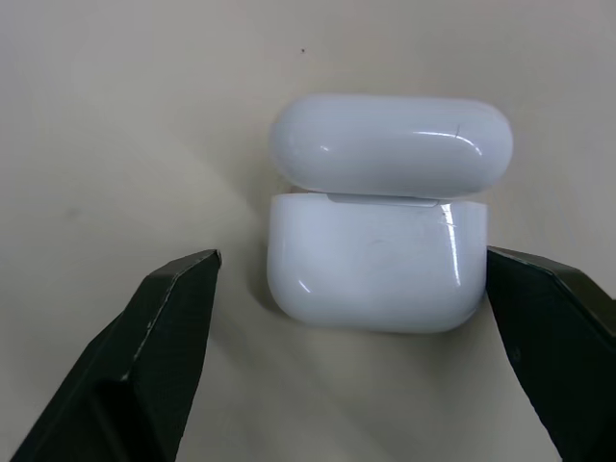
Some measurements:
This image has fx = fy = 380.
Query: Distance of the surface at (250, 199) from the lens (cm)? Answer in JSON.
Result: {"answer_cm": 10.6}
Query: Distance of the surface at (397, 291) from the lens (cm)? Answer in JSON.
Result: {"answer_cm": 8.0}
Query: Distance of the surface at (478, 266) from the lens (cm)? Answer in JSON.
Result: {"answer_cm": 8.5}
